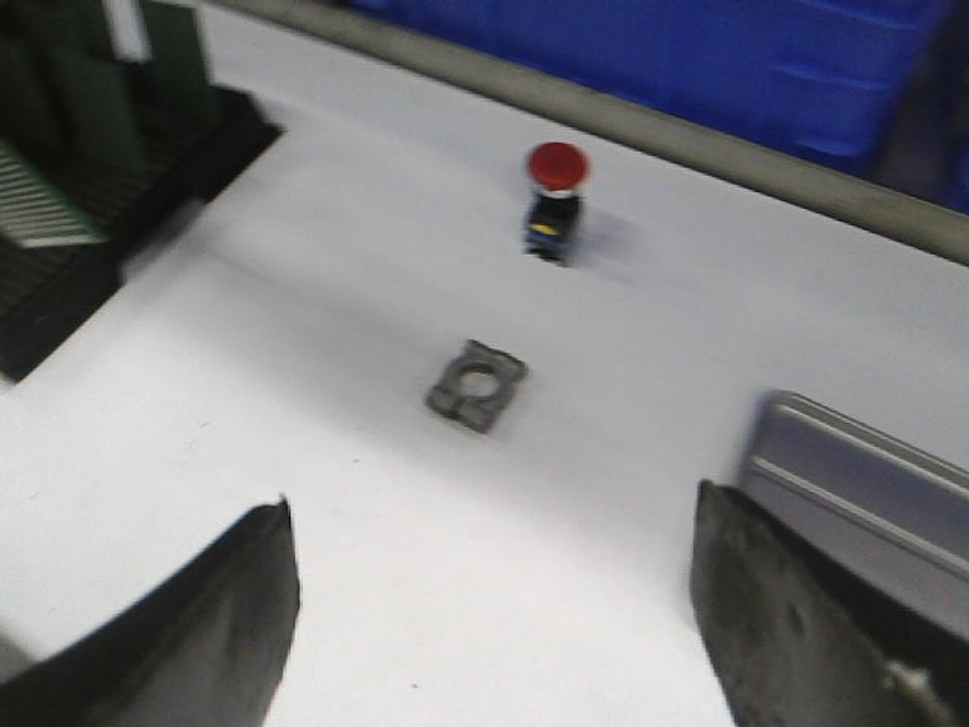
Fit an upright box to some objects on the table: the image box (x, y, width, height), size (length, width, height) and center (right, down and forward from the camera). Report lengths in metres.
black bottle with red cap: [524, 142, 65, 123], [0.035, 0.033, 0.075], [0.044, -0.098, 0.476] m

